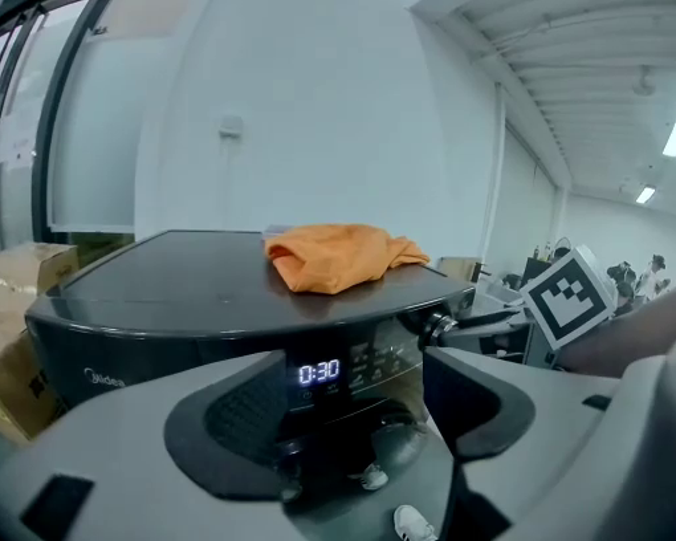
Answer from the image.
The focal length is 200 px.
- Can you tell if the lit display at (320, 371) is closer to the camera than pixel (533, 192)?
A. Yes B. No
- A.
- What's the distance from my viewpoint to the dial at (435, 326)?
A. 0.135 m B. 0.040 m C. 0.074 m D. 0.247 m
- D.
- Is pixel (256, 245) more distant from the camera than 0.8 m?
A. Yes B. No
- B.
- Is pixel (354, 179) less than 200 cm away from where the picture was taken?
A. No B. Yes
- B.
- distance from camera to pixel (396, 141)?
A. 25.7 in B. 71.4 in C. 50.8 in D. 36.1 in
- D.
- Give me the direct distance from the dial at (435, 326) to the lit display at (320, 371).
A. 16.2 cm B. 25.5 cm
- A.
